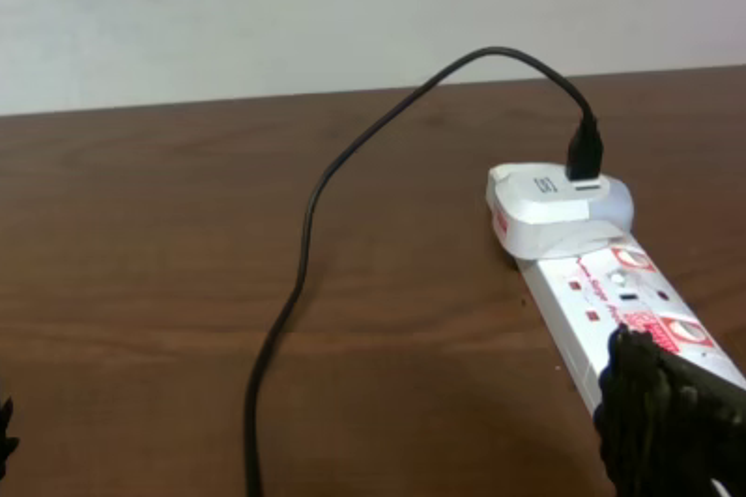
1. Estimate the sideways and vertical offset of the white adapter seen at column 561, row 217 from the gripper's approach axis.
right 5.7 in and down 3.1 in
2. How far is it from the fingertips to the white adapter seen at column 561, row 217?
10.8 in
